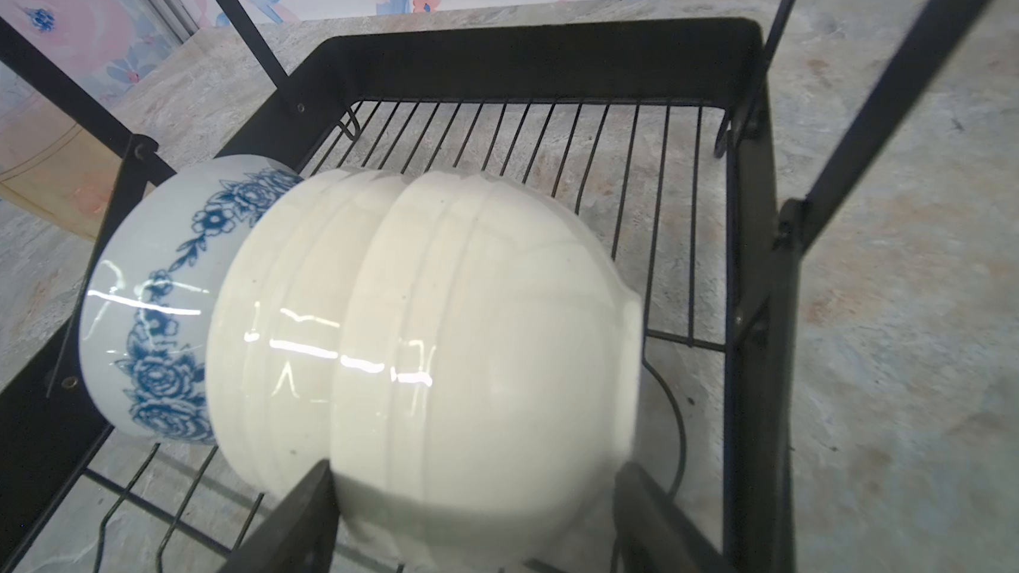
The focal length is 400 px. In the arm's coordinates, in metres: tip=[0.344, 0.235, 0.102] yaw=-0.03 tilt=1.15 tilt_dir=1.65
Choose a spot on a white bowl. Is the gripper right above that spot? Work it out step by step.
White bowl: pixel (172, 246)
Spot straight below the gripper: (472, 484)
Gap right in the picture ≈ -0.090 m
Gap up in the picture ≈ 0.062 m
Picture right, in the arm's axes = (cos(yaw), sin(yaw)) = (cos(-0.03), sin(-0.03)) = (1.000, -0.030)
Picture up, in the arm's axes = (-sin(yaw), cos(yaw)) = (0.030, 1.000)
Move = gap right * picture right + gap up * picture up = -0.090 * (1.000, -0.030) + 0.062 * (0.030, 1.000) = (-0.088, 0.065) m
Target = tip + move = (0.344, 0.235) + (-0.088, 0.065) = (0.256, 0.300) m
Length of the move = sqrt((-0.088)^2 + 0.065^2) = 0.109 m
Lined up (within 0.02 m)? 0.109 >= 0.02, so no
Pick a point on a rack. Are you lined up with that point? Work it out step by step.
Rack: pixel (613, 80)
Spot straight below the gripper: (472, 484)
Gap right in the picture ≈ 0.080 m
Gap up in the picture ≈ 0.216 m
Picture right, in the arm's axes = (cos(yaw), sin(yaw)) = (cos(-0.03), sin(-0.03)) = (1.000, -0.030)
Picture up, in the arm's axes = (-sin(yaw), cos(yaw)) = (0.030, 1.000)
Move = gap right * picture right + gap up * picture up = 0.080 * (1.000, -0.030) + 0.216 * (0.030, 1.000) = (0.086, 0.214) m
Target = tip + move = (0.344, 0.235) + (0.086, 0.214) = (0.430, 0.449) m
Length of the move = sqrt(0.086^2 + 0.214^2) = 0.231 m
Lined up (within 0.02 m)? 0.231 >= 0.02, so no
